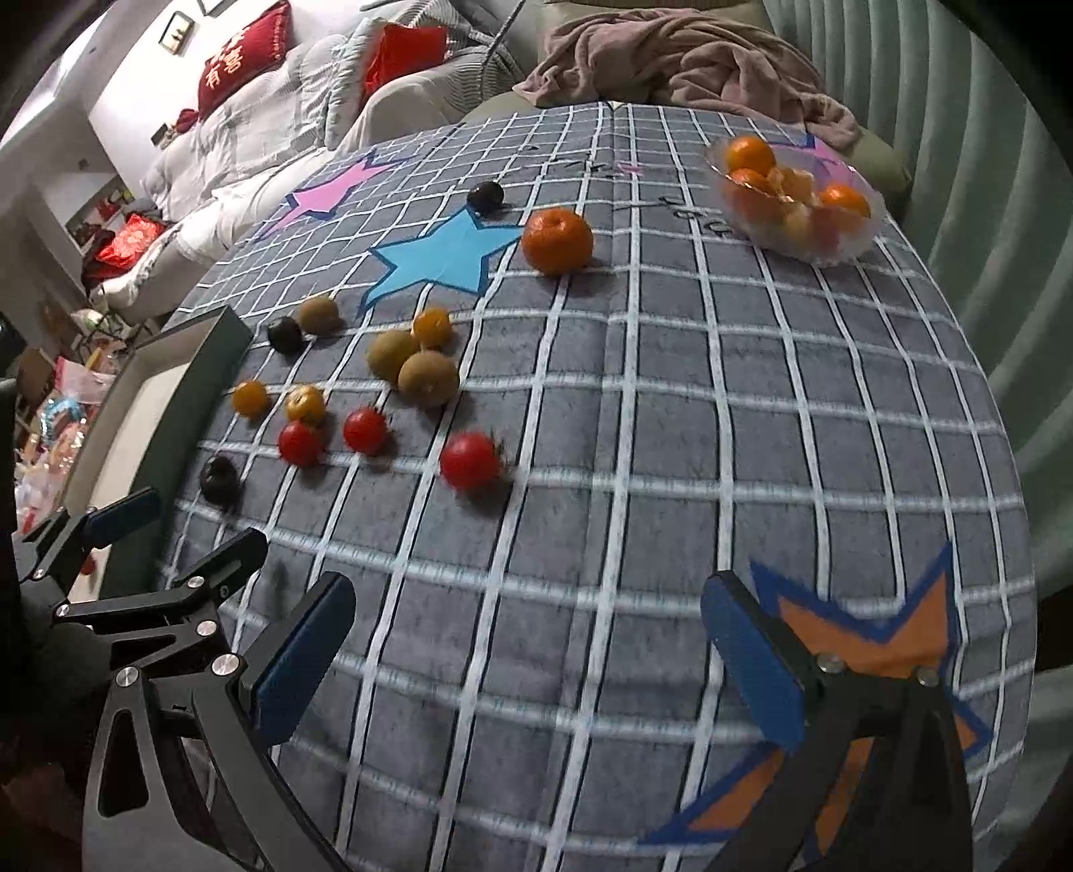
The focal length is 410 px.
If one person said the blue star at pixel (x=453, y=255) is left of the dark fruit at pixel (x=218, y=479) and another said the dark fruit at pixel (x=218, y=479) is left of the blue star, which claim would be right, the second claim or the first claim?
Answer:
the second claim
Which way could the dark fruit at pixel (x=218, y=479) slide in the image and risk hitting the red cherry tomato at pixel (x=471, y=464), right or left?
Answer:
right
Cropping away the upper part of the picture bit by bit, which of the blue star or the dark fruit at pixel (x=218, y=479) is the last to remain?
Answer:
the dark fruit
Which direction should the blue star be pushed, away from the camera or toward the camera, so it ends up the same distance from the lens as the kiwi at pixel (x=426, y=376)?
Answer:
toward the camera
